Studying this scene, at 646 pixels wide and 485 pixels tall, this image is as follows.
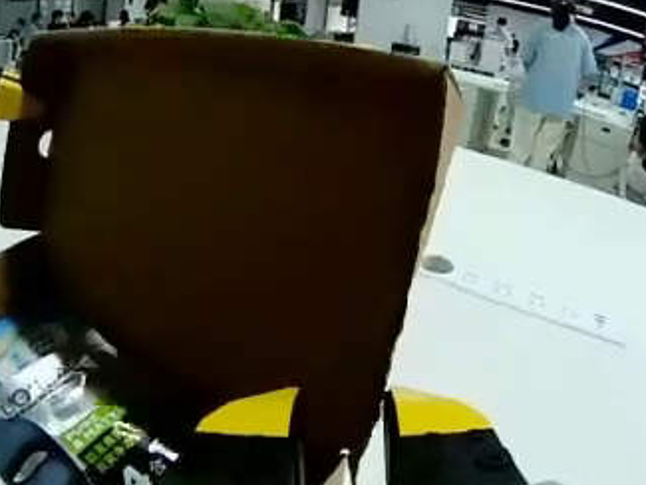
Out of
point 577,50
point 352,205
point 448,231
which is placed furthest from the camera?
point 577,50

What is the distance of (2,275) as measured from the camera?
0.26 metres

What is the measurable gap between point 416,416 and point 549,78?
269.0cm

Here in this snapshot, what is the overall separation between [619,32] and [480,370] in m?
6.58

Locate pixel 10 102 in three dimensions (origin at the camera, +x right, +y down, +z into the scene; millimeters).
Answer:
(-217, -90, 217)

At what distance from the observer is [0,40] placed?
3.47 m

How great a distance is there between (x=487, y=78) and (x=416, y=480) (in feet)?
12.20

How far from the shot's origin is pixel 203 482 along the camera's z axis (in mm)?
69

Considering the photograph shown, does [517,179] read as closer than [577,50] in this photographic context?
Yes

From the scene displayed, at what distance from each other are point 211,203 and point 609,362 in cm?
39.7

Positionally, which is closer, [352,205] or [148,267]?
[352,205]

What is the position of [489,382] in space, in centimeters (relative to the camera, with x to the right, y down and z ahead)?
(14.1, 12.3, 32.5)

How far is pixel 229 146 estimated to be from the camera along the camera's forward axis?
0.19 metres

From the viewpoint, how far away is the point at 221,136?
195 mm

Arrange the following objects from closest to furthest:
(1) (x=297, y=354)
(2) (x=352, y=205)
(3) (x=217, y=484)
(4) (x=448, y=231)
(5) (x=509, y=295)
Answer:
(3) (x=217, y=484) < (2) (x=352, y=205) < (1) (x=297, y=354) < (5) (x=509, y=295) < (4) (x=448, y=231)

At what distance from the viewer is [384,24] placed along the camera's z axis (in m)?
5.14

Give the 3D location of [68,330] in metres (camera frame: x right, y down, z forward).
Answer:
(-0.182, 0.067, 0.256)

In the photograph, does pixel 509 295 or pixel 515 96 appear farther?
pixel 515 96

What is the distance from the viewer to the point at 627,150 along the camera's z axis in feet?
7.33

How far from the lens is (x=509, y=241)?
56.1cm

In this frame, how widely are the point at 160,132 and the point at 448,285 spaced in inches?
13.77

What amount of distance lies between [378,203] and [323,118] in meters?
0.04

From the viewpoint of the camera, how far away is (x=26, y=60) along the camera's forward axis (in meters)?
0.22
